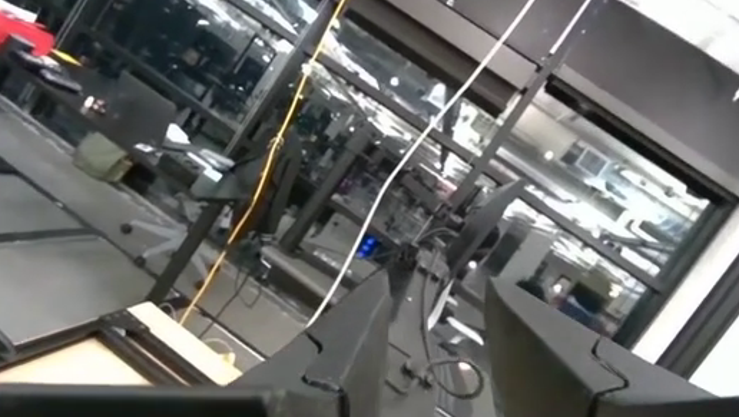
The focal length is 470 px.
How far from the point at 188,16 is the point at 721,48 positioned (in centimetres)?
375.7

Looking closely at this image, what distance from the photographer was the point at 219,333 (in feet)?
8.564

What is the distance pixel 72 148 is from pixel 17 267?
5.644 feet

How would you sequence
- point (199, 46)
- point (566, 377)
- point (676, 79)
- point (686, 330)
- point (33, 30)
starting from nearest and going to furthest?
1. point (566, 377)
2. point (686, 330)
3. point (33, 30)
4. point (676, 79)
5. point (199, 46)

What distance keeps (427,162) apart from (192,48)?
200.3 cm

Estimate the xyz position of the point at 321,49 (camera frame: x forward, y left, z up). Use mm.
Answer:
(3503, 354, 1189)

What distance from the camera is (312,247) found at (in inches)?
51.81

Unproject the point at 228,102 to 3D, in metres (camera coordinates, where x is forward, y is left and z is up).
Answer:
(3.602, 1.072, 0.808)

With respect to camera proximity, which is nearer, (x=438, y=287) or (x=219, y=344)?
(x=438, y=287)

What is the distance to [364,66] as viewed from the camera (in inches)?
138.20

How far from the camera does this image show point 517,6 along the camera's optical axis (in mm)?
3186

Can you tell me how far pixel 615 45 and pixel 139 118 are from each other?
3.014 metres

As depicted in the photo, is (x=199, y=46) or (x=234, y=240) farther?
(x=199, y=46)

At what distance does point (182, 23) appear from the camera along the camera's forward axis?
362.7 cm

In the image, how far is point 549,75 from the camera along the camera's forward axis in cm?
324.0

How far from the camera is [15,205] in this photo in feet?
8.370

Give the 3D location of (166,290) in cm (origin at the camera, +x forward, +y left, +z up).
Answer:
(231.3, 99.2, -40.2)

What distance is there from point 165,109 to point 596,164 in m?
2.920

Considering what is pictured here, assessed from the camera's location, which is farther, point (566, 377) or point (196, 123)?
point (196, 123)

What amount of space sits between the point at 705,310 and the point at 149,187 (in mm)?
3633

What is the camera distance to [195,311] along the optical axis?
257.3 centimetres

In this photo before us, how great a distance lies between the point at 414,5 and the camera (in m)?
3.269

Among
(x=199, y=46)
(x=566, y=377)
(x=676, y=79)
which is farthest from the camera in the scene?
(x=199, y=46)
